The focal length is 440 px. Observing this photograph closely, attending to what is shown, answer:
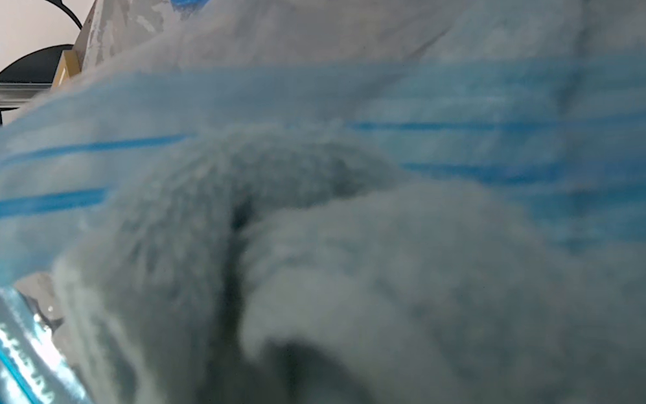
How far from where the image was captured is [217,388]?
76 millimetres

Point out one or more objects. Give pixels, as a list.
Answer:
- folded towel (432, 297)

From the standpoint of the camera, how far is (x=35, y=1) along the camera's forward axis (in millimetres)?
517

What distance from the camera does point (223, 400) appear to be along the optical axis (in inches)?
3.00

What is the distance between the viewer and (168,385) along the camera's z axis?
7.1 cm

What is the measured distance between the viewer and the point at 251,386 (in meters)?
0.079
